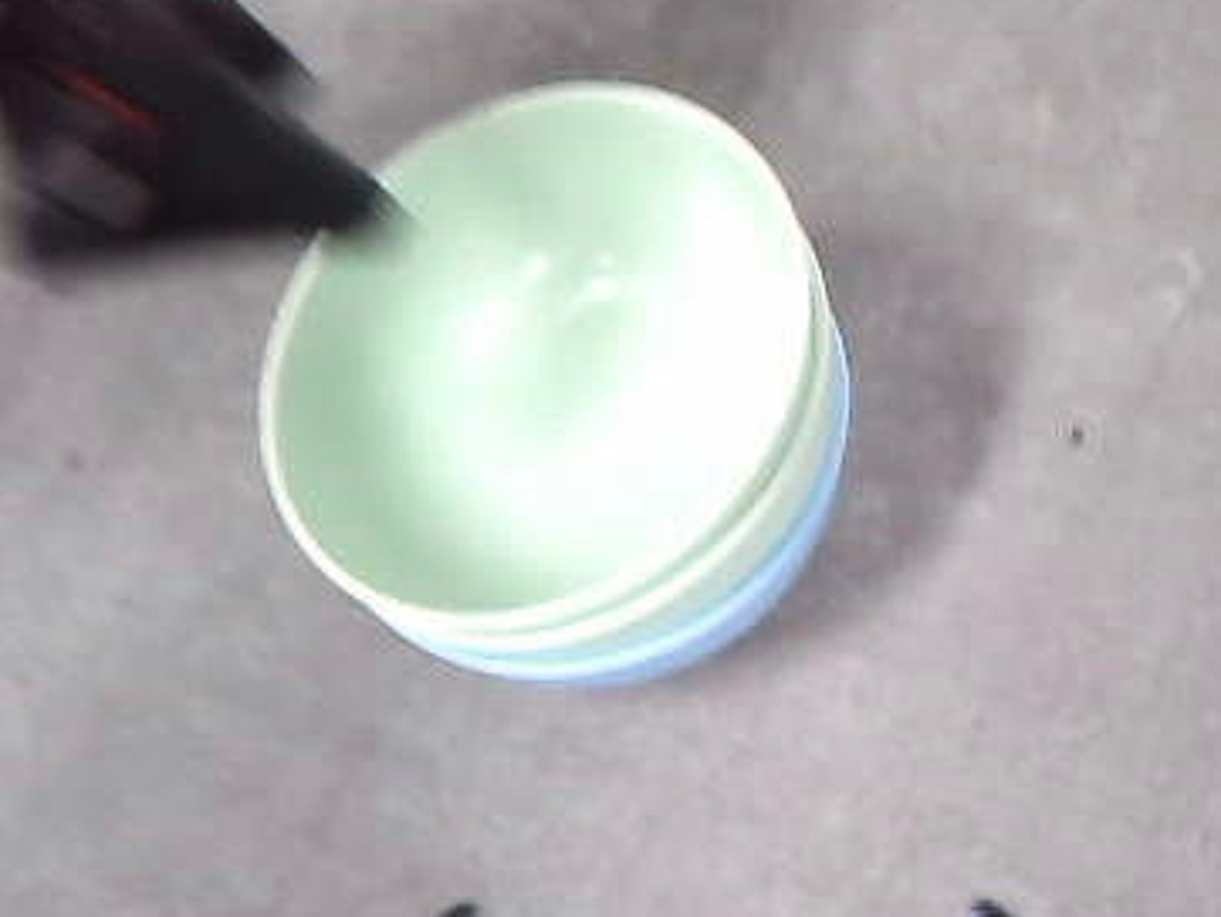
the top green bowl at <539, 390>, width
Report lengths in inches. I'd estimate 5.3 inches.
